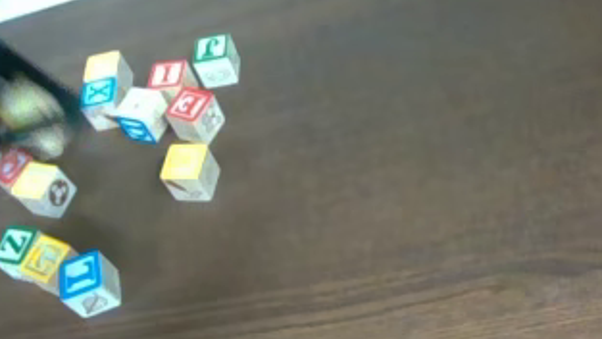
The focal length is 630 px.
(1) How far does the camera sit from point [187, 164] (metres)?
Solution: Approx. 0.448 m.
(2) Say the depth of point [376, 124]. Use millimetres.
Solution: Approx. 471 mm.
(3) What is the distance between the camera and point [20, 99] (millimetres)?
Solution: Approx. 336 mm.
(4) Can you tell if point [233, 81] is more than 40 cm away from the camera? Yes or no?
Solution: Yes.
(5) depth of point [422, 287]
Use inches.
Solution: Approx. 15.2 in.
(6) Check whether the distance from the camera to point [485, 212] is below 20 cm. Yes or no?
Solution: No.
